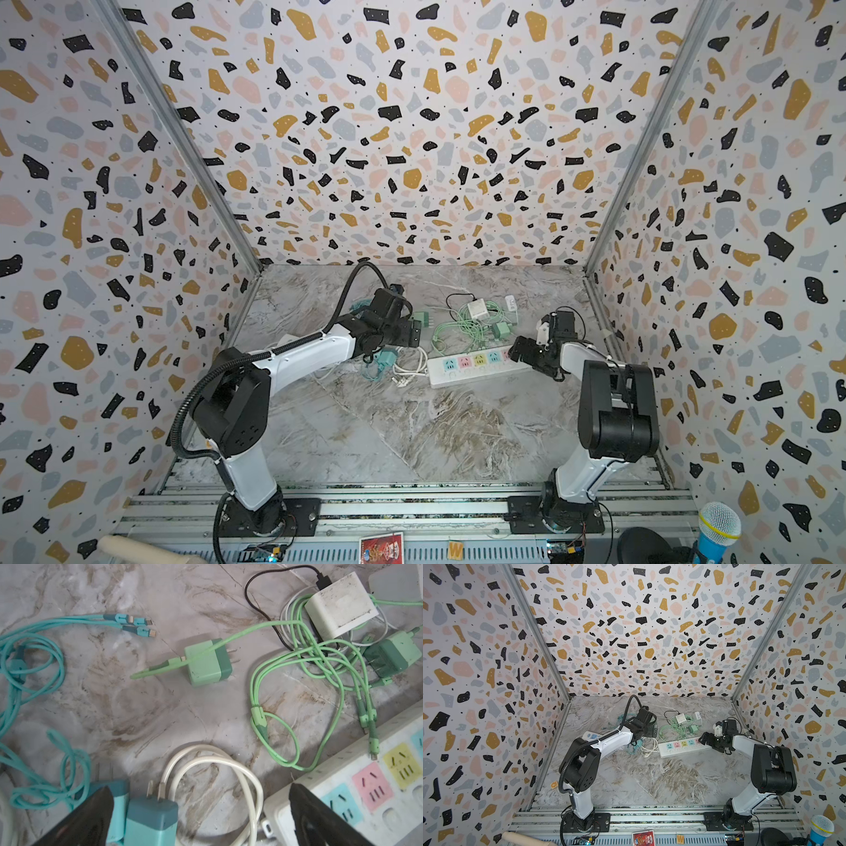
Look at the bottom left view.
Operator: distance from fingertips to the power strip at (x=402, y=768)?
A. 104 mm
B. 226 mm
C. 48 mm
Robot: B.
